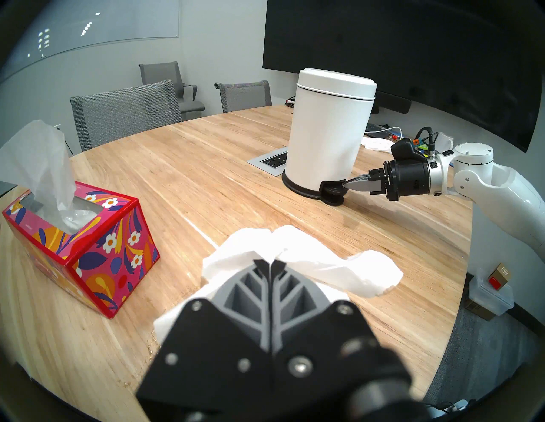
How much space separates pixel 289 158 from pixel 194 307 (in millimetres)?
476

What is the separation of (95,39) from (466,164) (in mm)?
2748

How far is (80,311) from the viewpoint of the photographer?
235 millimetres

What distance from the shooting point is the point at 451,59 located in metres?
0.70

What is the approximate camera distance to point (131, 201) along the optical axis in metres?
0.25

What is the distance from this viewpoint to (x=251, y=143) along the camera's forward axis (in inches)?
29.67

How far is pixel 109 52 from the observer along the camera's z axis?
5.178ft

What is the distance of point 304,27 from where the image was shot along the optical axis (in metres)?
1.09

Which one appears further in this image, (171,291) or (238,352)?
(171,291)

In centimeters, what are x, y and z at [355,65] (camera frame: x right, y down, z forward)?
(45.7, -78.2, 101.9)

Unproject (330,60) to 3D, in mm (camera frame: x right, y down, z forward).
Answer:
(343, -857, 1093)

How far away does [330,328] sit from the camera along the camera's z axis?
0.214 feet

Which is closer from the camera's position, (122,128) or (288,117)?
(122,128)

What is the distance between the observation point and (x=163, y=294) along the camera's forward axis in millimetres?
280

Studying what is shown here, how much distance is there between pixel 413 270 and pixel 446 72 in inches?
39.35

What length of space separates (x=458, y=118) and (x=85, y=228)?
144.1 cm

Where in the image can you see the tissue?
[363,271]

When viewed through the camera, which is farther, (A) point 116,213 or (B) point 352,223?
(B) point 352,223
